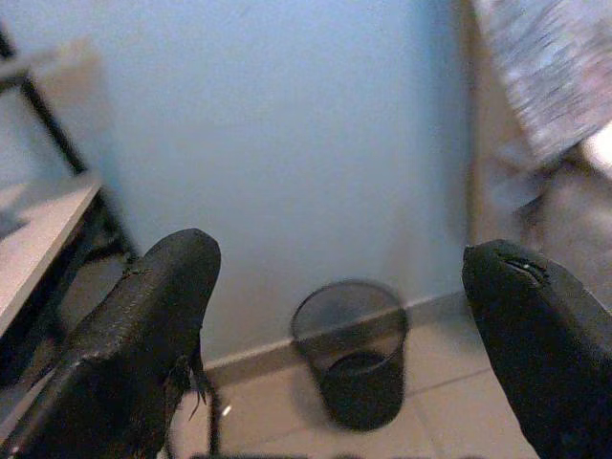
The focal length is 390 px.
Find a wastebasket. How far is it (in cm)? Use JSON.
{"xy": [349, 327], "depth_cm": 99.0}
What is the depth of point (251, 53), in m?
0.69
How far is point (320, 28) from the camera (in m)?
0.69
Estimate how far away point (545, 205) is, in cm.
63.9
